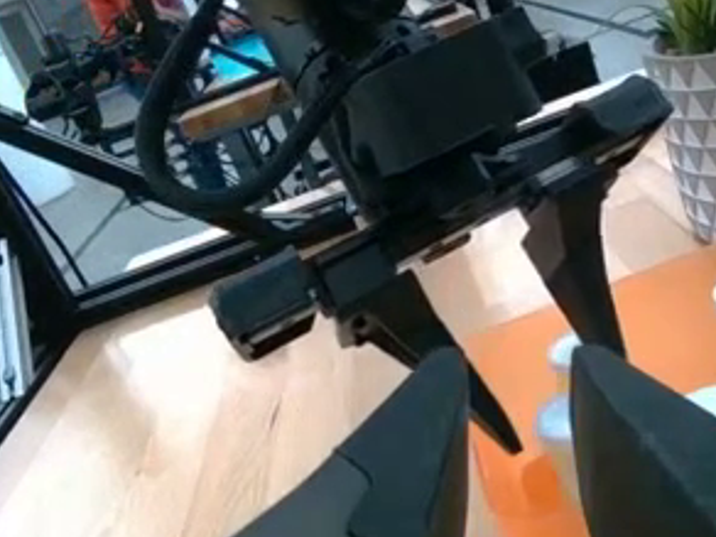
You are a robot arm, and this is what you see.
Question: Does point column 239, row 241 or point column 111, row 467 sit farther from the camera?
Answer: Point column 239, row 241

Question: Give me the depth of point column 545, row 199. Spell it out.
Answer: Two hundred eighty-seven millimetres

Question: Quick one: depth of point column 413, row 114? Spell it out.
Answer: Two hundred thirty-five millimetres

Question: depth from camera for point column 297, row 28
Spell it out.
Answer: Two hundred eighty-seven millimetres

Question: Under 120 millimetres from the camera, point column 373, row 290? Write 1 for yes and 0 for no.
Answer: 0

